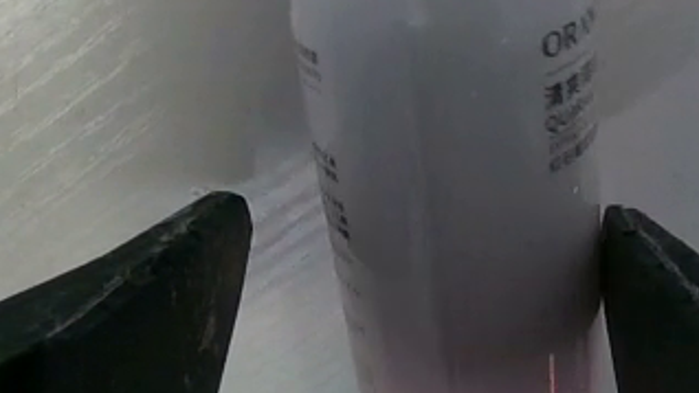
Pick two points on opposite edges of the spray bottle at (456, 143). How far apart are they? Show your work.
Actual size ≈ 4.1 cm
Edge pixels: (315, 162), (593, 125)
Size in pixels = √((593 - 315)² + (162 - 125)²) = 280 px
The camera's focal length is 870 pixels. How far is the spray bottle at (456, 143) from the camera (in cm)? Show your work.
Distance from the camera = focal length · actual size / size in pixels = 870 · 4.1 / 280 = 12.7 cm
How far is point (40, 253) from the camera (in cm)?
15.7
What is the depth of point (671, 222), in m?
0.179
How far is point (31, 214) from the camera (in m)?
0.154
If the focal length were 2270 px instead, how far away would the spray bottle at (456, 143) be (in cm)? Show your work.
Distance from the camera = focal length · actual size / size in pixels = 2270 · 4.1 / 280 = 33.2 cm
